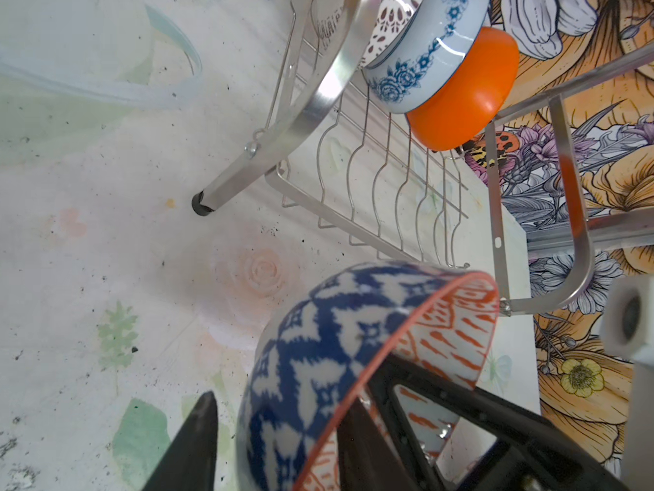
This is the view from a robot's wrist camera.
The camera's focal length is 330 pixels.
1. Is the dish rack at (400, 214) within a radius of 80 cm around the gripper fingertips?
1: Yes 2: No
1
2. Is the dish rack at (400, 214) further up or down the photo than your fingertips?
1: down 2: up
2
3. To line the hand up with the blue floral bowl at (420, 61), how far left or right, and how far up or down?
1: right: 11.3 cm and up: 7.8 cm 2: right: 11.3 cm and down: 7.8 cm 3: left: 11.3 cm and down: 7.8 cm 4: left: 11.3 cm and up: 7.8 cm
1
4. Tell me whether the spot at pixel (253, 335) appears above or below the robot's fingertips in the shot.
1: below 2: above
2
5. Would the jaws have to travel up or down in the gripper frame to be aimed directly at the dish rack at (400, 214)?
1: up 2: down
2
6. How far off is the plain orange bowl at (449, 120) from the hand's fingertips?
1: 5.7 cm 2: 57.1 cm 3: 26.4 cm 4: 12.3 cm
3
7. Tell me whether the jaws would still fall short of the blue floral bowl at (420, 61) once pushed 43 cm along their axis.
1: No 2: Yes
1
